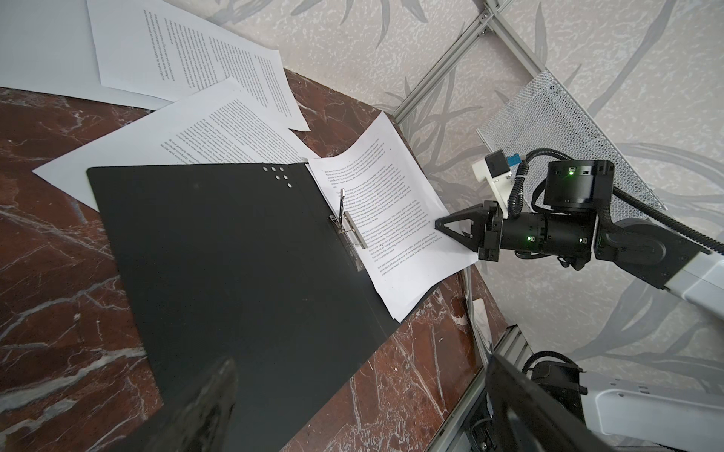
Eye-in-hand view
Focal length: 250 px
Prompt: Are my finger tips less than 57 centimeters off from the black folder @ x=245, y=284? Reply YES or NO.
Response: YES

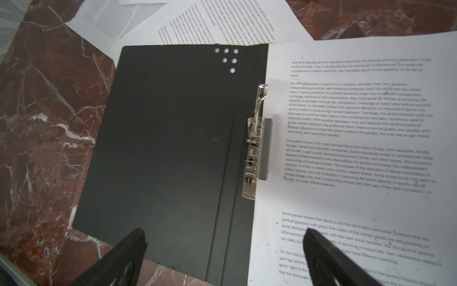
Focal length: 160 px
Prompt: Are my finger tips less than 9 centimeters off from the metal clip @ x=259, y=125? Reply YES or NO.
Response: NO

